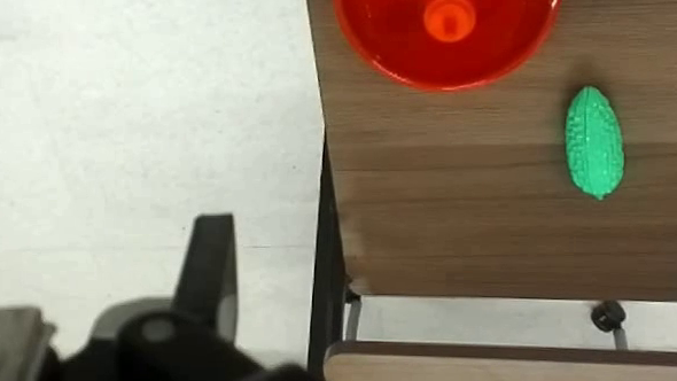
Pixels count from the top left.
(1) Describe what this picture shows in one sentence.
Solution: A dark gripper is over a pale floor beside a brown wood-grain surface that holds a shiny red bowl-like object and a green toy shaped like an ear of corn.
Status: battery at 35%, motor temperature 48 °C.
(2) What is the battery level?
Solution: The battery level is 35%.
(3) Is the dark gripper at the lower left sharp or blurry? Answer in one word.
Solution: Blurry
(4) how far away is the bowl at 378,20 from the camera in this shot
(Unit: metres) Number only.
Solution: 0.64
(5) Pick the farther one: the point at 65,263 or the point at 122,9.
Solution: point at 65,263
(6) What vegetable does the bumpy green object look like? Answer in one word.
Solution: Corn
